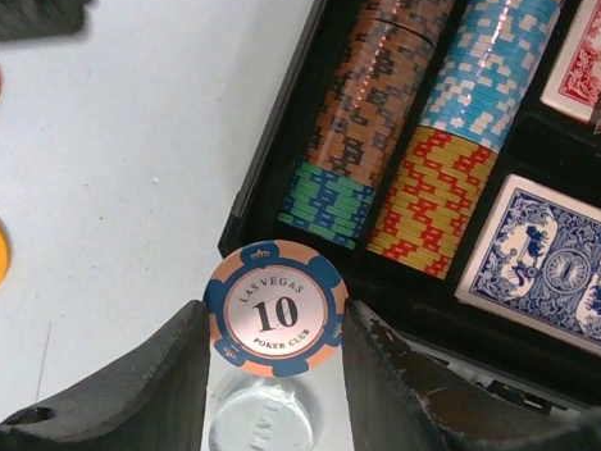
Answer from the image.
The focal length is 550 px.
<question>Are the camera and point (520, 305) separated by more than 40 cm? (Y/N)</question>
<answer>N.</answer>
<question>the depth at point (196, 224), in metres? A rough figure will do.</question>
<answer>About 0.29 m.</answer>
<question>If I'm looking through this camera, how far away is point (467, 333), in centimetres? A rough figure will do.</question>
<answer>Looks like 26 cm.</answer>
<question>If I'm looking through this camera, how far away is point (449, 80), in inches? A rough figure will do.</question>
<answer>Estimated at 10 in.</answer>
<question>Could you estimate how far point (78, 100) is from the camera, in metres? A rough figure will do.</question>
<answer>About 0.28 m.</answer>
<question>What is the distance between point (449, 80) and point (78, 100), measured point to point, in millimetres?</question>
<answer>I'd say 185 mm.</answer>
